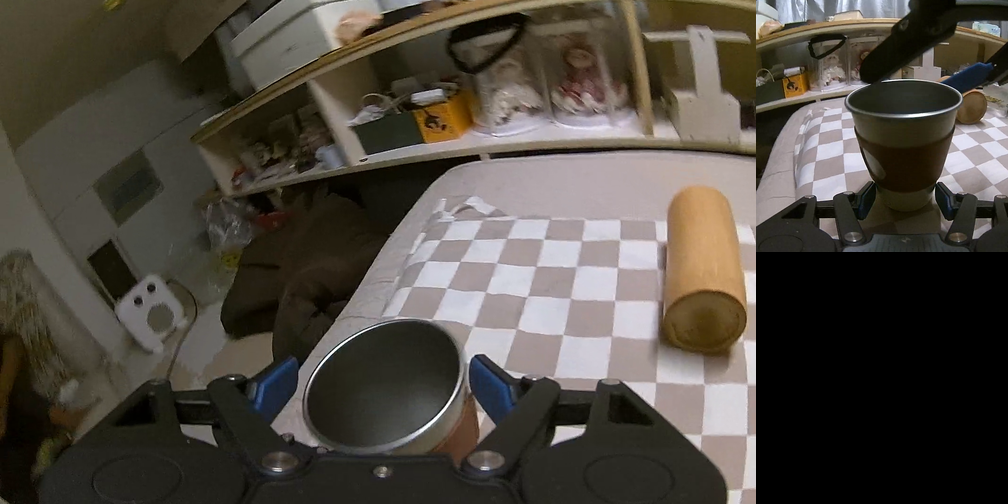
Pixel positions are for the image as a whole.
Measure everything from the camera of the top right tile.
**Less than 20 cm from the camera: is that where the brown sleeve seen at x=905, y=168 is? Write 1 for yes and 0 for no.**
1

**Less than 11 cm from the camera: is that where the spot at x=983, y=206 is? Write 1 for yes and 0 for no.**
1

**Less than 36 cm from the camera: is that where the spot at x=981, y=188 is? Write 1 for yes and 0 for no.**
1

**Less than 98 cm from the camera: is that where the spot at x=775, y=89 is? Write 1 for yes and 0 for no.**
1

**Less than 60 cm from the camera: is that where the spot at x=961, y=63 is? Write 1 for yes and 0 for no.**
0

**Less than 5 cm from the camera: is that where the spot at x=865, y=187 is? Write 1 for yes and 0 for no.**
0

